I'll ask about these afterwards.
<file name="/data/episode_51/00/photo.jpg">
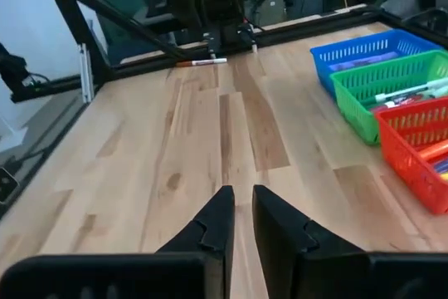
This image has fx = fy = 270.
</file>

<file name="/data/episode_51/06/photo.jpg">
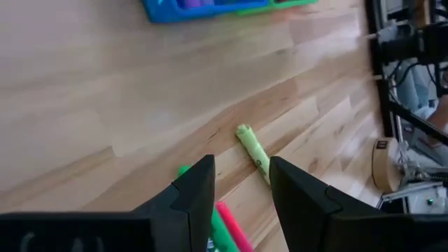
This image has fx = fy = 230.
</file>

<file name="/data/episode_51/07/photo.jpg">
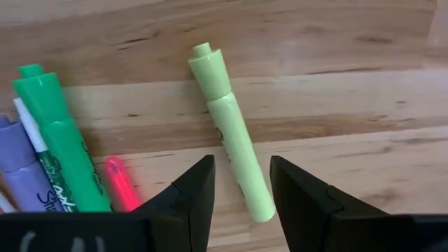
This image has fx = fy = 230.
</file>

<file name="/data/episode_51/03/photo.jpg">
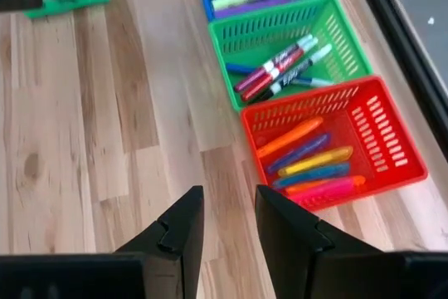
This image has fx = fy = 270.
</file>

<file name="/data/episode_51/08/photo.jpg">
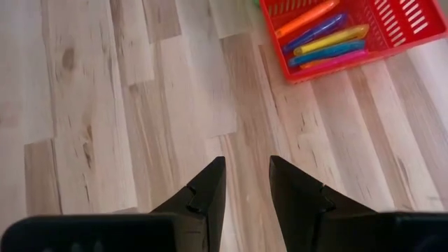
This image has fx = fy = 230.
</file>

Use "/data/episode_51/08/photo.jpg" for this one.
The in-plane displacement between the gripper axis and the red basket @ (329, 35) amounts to 105mm to the right and 63mm up.
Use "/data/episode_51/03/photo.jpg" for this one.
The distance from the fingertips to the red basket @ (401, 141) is 245mm.
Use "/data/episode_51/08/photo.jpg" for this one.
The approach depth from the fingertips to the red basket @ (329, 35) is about 187mm.
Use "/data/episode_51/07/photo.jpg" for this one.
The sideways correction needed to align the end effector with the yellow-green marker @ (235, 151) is 5mm to the left.
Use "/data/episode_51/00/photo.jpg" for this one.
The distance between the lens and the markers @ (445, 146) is 289mm.
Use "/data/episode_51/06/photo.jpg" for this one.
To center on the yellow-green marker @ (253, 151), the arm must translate right.
